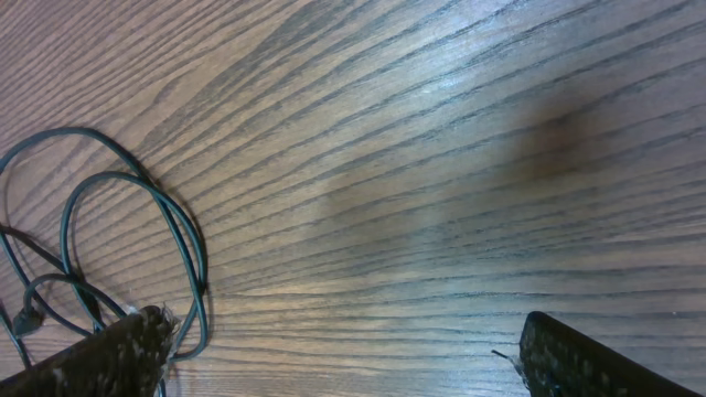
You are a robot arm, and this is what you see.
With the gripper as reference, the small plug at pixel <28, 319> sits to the left.
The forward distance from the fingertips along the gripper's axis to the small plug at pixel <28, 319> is 16 cm.
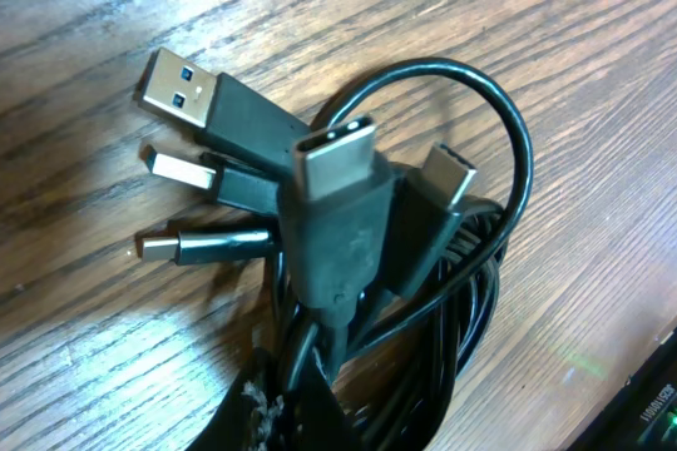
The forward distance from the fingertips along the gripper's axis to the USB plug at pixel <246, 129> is 2 cm.
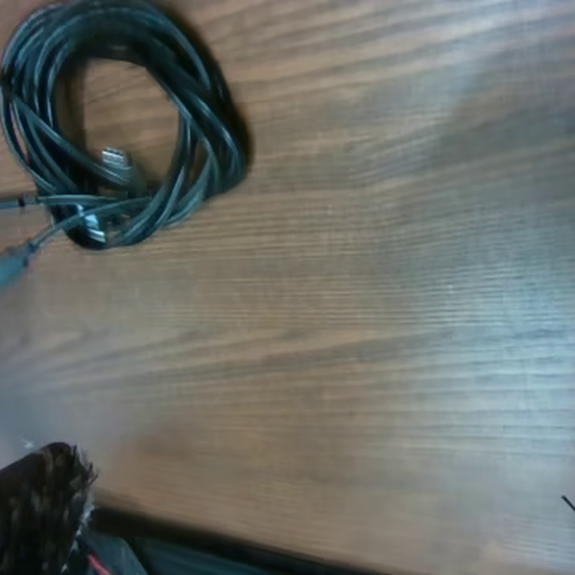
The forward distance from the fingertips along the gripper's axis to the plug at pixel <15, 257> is 25 cm.
